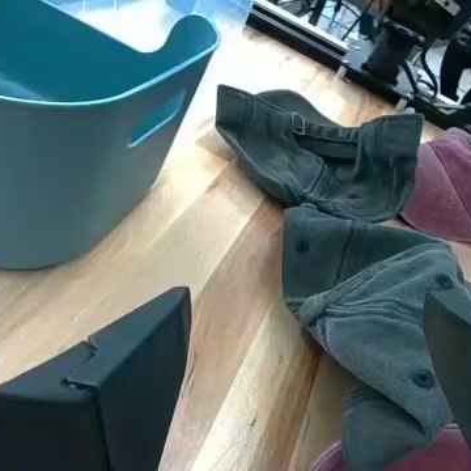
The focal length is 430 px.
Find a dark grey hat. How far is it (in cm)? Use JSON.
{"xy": [323, 164], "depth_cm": 43.5}
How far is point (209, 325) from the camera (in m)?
0.258
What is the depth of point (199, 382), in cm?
23.0
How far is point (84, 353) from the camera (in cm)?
6.9
